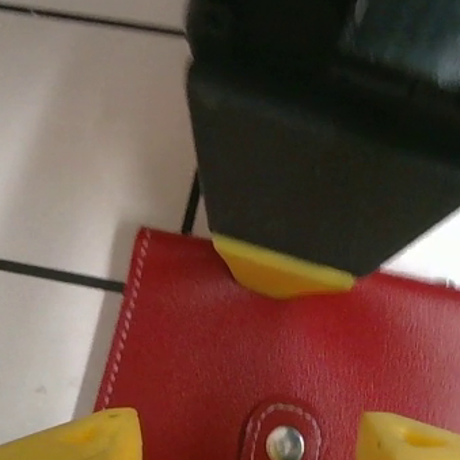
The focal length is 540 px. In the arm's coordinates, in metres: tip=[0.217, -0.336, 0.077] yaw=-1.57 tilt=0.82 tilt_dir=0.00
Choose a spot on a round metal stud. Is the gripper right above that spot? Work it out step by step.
Round metal stud: at (285, 443)
Where the gripper would land: (249, 438)
Error right in the picture: about 0.010 m
Error up in the picture: about -0.001 m
Picture right, in the arm's axes = (cos(yaw), sin(yaw)) = (cos(-1.57), sin(-1.57)) = (0.001, -1.000)
Picture up, in the arm's axes = (-sin(yaw), cos(yaw)) = (1.000, 0.001)
Move = error right * picture right + error up * picture up = 0.010 * (0.001, -1.000) + (-0.001) * (1.000, 0.001) = (-0.001, -0.010) m
New position = tip + move = (0.217, -0.336) + (-0.001, -0.010) = (0.216, -0.346) m
Length of the move = sqrt((-0.001)^2 + (-0.010)^2) = 0.010 m
Lined up (within 0.02 m)? 0.010 < 0.02, so yes
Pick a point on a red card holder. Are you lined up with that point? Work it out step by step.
Red card holder: at (219, 364)
Where the gripper would land: (249, 438)
Error right in the picture: about -0.008 m
Error up in the picture: about 0.019 m
Picture right, in the arm's axes = (cos(yaw), sin(yaw)) = (cos(-1.57), sin(-1.57)) = (0.001, -1.000)
Picture up, in the arm's axes = (-sin(yaw), cos(yaw)) = (1.000, 0.001)
Move = error right * picture right + error up * picture up = -0.008 * (0.001, -1.000) + 0.019 * (1.000, 0.001) = (0.019, 0.008) m
New position = tip + move = (0.217, -0.336) + (0.019, 0.008) = (0.236, -0.328) m
Length of the move = sqrt(0.019^2 + 0.008^2) = 0.021 m
Lined up (within 0.02 m)? 0.021 >= 0.02, so no
